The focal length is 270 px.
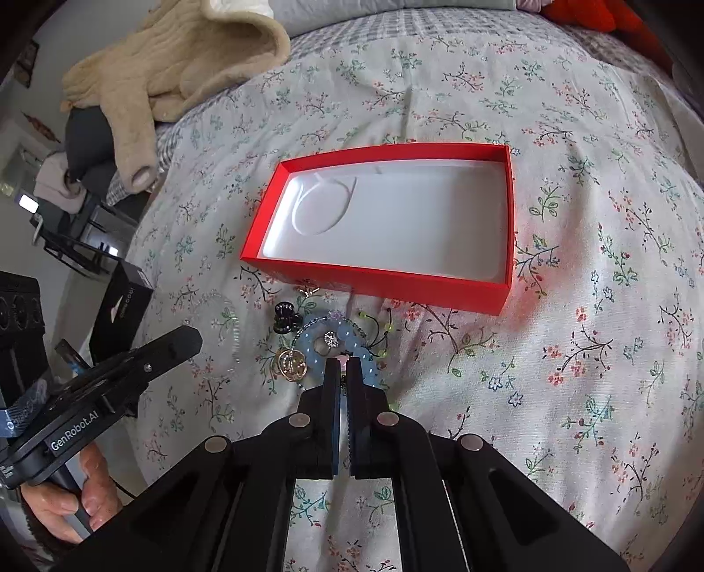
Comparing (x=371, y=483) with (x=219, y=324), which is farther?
(x=219, y=324)

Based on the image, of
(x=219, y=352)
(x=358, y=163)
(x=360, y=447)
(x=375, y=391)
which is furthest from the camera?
(x=219, y=352)

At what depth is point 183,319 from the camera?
27.2 cm

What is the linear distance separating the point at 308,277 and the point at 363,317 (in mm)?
49

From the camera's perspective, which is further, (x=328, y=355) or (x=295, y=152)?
(x=295, y=152)

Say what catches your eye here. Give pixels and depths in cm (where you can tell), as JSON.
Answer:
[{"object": "black hair clip", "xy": [284, 318], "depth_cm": 20.8}, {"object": "blue bead bracelet", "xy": [348, 339]}, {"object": "green-beaded black cord", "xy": [379, 328]}, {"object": "red box", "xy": [374, 282]}, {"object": "gold ring", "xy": [291, 365]}, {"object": "beige garment", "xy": [176, 57]}]

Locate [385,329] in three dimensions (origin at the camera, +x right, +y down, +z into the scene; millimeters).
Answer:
(28, 22, 185)

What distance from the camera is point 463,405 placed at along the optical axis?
14.6 centimetres

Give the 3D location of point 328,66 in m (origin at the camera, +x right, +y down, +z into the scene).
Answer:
(-0.024, -0.354, 0.302)

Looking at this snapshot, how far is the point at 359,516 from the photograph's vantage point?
0.138 m

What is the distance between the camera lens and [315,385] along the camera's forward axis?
0.194 metres

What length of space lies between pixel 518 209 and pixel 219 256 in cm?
29.7

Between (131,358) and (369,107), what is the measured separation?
1.213 ft

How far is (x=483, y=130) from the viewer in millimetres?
194

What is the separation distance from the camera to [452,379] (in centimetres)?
15.2

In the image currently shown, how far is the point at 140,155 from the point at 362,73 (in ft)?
2.342

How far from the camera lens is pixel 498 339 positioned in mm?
146

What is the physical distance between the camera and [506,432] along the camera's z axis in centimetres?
12.8
